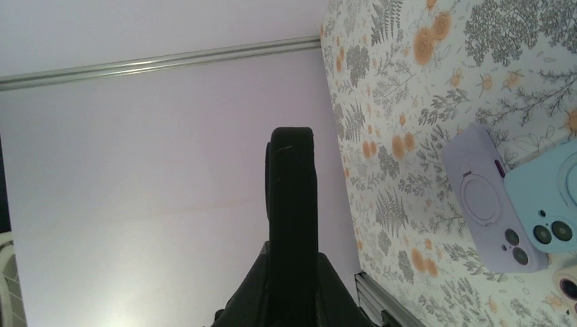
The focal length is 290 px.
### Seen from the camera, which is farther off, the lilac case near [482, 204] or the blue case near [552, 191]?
lilac case

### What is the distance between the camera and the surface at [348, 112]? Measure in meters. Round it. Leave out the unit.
0.73

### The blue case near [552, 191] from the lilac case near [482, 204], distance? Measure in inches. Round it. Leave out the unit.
3

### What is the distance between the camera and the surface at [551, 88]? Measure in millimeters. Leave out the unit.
231

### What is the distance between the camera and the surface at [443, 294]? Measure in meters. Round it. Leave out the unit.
0.44

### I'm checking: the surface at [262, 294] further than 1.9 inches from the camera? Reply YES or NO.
YES.

